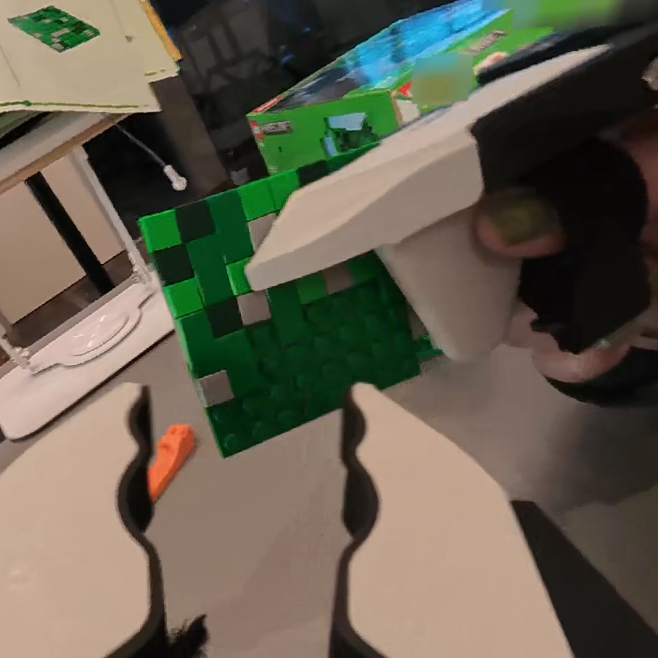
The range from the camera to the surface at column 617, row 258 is 15.3 centimetres.
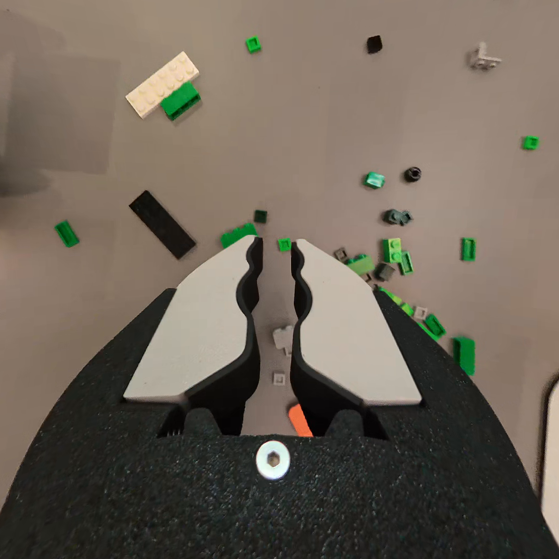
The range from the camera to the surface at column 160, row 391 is 6.5 centimetres.
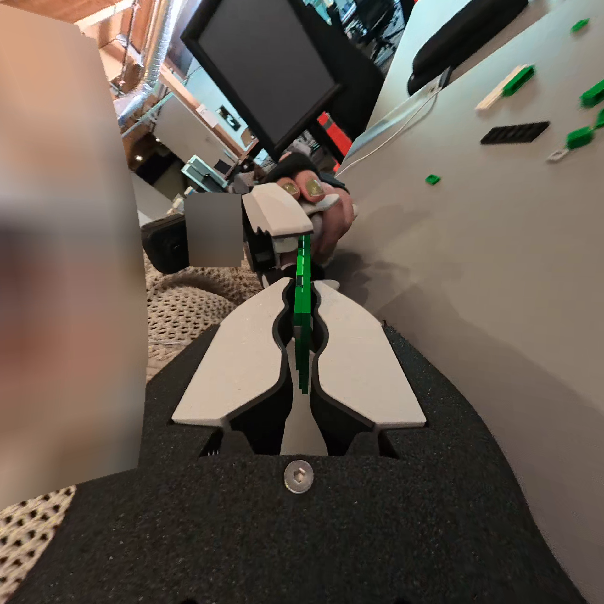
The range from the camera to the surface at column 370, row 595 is 3.7 centimetres.
